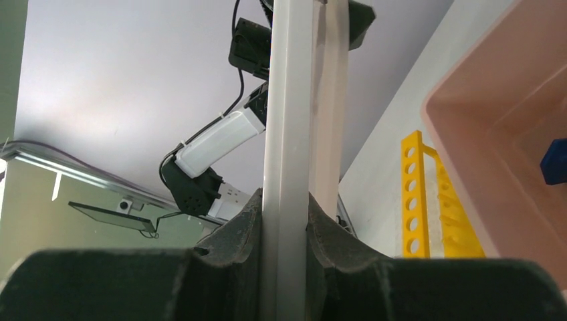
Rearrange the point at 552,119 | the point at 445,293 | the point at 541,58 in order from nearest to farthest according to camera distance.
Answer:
1. the point at 445,293
2. the point at 541,58
3. the point at 552,119

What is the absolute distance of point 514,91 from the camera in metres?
0.362

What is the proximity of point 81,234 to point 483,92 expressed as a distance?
112.1cm

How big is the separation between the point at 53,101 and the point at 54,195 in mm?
289

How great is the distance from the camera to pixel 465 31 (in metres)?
0.607

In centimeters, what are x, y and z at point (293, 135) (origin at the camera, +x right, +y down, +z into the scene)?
(0.3, -0.9, 10.5)

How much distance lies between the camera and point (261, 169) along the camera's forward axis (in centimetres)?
92.3

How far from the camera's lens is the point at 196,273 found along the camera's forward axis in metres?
0.040

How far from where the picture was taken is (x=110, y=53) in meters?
0.750

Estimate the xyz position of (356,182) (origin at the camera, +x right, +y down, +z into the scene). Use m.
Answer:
(0.192, 0.061, 0.785)

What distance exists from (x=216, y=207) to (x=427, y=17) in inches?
28.41

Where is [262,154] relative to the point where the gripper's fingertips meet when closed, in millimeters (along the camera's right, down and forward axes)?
(-72, -35, 752)

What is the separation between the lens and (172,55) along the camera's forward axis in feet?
2.499

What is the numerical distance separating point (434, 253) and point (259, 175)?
1.919ft

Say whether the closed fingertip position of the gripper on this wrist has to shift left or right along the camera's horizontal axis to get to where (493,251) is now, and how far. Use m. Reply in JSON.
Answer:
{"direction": "right", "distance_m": 0.168}

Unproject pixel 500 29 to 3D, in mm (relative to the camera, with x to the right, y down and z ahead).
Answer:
(240, -147, 319)

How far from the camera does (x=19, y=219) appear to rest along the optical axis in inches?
35.17

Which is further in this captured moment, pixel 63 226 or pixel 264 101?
pixel 63 226

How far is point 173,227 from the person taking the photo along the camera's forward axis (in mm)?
944

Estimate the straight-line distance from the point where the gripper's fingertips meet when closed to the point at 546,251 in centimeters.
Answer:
27.2

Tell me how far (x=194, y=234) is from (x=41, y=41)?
0.676 meters

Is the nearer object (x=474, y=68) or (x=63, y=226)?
(x=474, y=68)

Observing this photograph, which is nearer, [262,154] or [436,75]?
[436,75]

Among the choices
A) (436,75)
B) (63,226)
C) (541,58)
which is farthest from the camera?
(63,226)

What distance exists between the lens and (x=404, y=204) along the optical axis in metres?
0.433

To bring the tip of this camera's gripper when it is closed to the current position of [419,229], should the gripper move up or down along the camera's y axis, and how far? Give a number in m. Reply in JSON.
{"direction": "down", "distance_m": 0.075}

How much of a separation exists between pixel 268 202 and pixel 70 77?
0.912m
